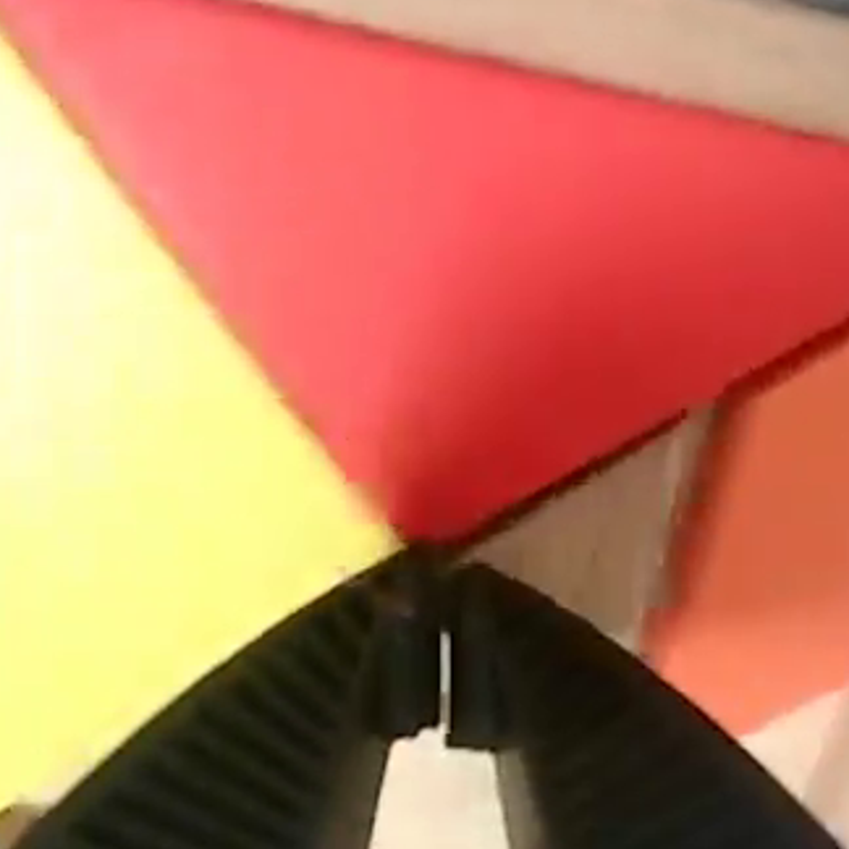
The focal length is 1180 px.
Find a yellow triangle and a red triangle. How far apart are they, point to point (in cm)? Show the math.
Yellow triangle: at (137, 509), depth ≈ 13.5 cm
Red triangle: at (488, 265), depth ≈ 12.0 cm
Gap in the image plane ≈ 4.8 cm
Depth gap = 13.5 − 12.0 = 1.5 cm
Total distance = √(gap in the image plane² + depth gap²) = √(4.8² + 1.5²) = 5.0 cm
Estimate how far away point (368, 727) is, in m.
0.10
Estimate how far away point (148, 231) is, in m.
0.12
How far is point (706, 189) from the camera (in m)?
0.12
